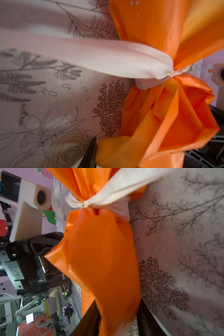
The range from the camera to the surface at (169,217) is 7.0cm.
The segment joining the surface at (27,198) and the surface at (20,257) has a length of 7.8cm.
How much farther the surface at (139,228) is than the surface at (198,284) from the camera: 3.4cm.
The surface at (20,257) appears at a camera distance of 14.0cm.
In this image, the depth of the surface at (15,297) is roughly 33.9cm.
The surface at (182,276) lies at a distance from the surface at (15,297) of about 47.5cm.
